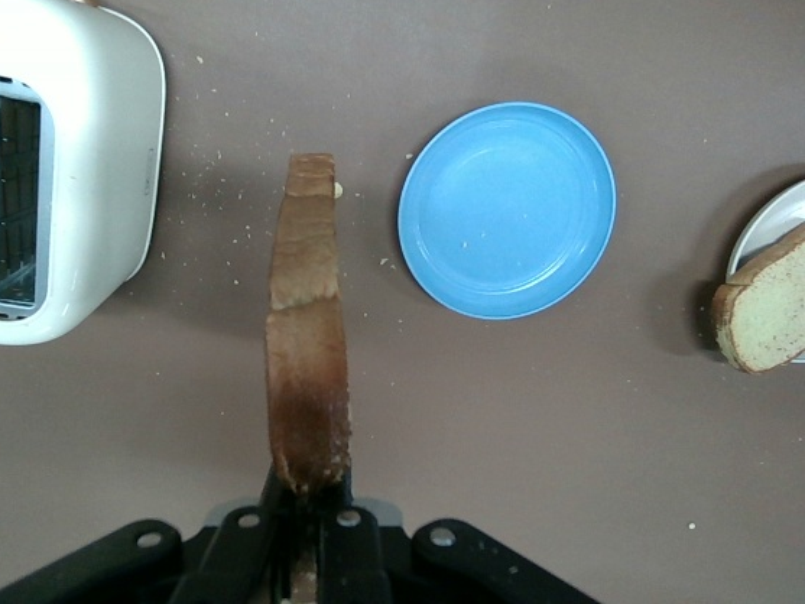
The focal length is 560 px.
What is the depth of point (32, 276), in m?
0.391
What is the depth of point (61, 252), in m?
0.342
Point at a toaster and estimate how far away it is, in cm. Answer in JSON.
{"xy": [22, 91], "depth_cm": 31.7}
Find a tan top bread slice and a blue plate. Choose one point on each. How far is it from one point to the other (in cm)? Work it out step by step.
Tan top bread slice: at (758, 308), depth ≈ 53.2 cm
Blue plate: at (508, 200), depth ≈ 51.3 cm
Gap in the image plane ≈ 26.7 cm
Depth gap = 53.2 - 51.3 = 1.9 cm
Total distance = √(gap in the image plane² + depth gap²) = √(26.7² + 1.9²) = 26.8 cm
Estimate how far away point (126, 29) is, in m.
0.403
